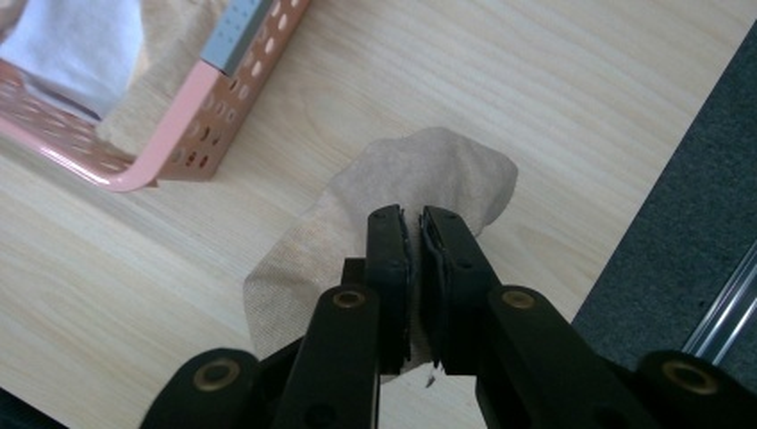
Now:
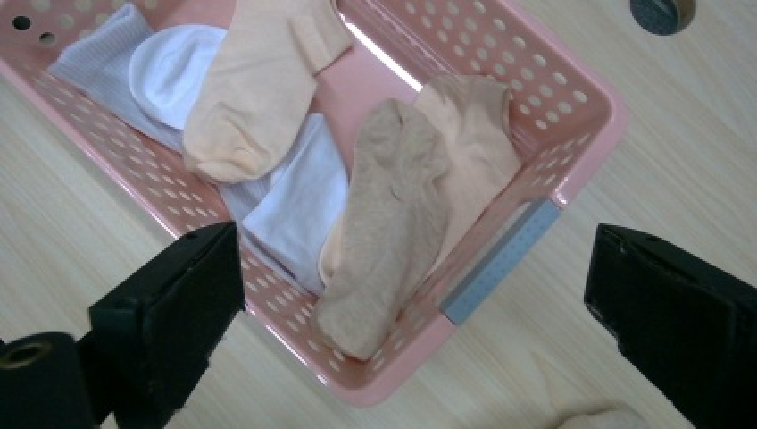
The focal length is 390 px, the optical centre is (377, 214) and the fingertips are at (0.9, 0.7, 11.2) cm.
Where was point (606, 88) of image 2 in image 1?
out of view
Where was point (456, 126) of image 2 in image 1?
out of view
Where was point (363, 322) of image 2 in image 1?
[142, 117]
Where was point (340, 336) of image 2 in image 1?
[120, 139]
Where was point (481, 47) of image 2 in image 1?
out of view
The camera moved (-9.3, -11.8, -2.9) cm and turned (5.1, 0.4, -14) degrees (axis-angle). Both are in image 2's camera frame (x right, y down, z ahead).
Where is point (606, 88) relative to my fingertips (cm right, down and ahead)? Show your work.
Match in image 1: out of view, so can't triangulate
Estimated depth: about 20.2 cm
Right of the camera: about 12.0 cm
Down from the camera: about -6.6 cm
Offset = (right, down, depth) - fingertips = (12.0, -6.6, 20.2) - (0.9, 0.7, 11.2) = (11.1, -7.3, 9.0) cm
Between the fingers? no
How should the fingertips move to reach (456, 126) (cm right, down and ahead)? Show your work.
Match in image 1: out of view, so can't triangulate
Estimated depth: about 27.7 cm
Right of the camera = (x - centre x) * depth / focal length = (456 - 377) * 27.7 / 390 = 5.6 cm
Down from the camera = (y - centre y) * depth / focal length = (126 - 214) * 27.7 / 390 = -6.3 cm
Offset = (right, down, depth) - fingertips = (5.6, -6.3, 27.7) - (0.9, 0.7, 11.2) = (4.7, -7.0, 16.5) cm
Between the fingers? no
